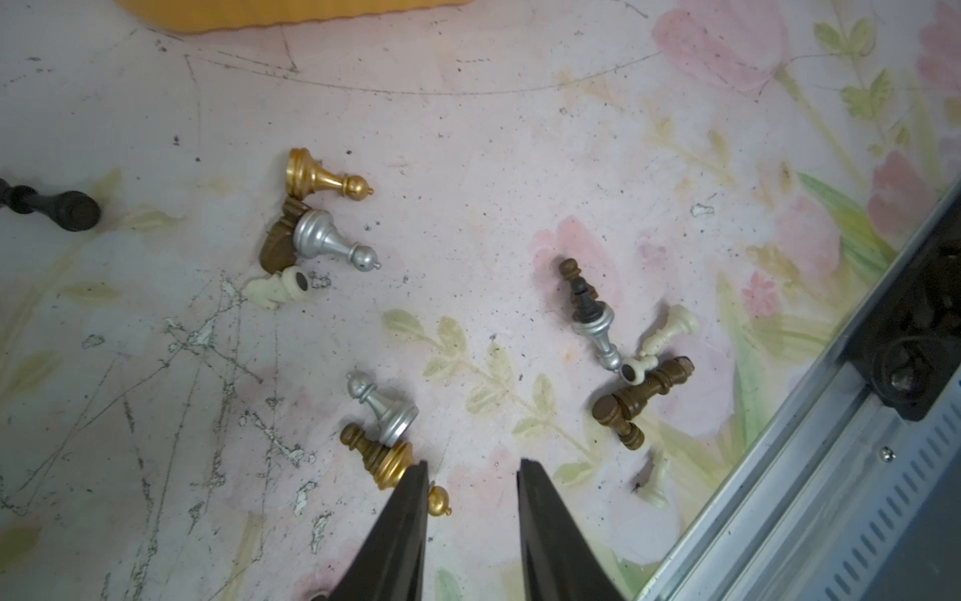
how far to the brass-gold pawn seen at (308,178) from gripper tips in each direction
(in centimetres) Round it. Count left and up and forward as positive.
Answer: [8, 6, 11]
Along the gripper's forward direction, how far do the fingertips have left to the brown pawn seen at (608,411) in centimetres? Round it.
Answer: 9
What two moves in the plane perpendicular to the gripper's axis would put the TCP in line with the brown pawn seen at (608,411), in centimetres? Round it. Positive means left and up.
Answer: [-8, -6]
